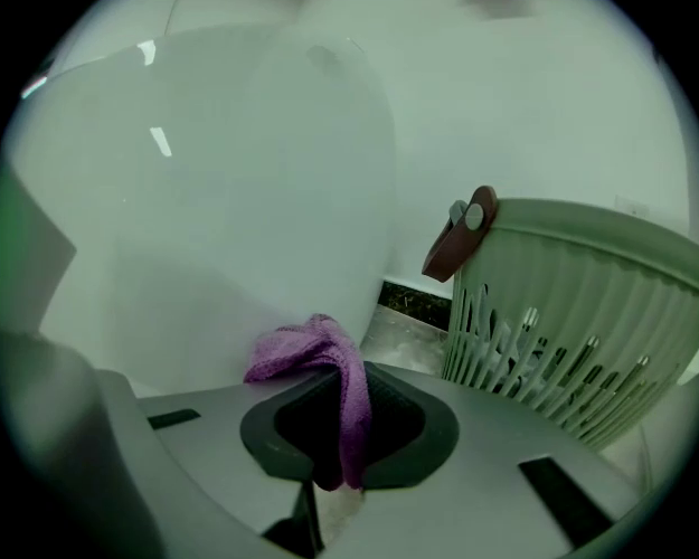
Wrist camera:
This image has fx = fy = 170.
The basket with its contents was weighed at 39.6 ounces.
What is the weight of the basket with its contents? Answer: 39.6 ounces
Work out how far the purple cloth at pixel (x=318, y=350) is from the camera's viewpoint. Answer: 4 inches
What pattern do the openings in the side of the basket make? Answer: The openings form a row of long, narrow slits running up the basket's side.
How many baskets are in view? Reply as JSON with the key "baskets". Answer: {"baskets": 1}
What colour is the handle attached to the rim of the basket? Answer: The handle is reddish-brown.
